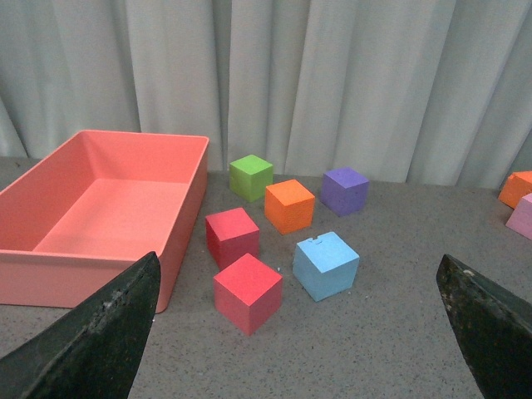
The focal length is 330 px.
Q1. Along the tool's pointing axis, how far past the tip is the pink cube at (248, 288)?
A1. 20.1 centimeters.

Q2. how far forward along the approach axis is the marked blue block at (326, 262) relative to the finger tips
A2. 25.0 centimeters.

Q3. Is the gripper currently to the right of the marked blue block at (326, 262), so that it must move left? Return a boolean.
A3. False

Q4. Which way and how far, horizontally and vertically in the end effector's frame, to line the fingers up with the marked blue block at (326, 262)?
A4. Right 6.8 centimeters, down 20.4 centimeters.

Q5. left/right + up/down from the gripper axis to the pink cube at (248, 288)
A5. Left 2.8 centimeters, down 20.2 centimeters.

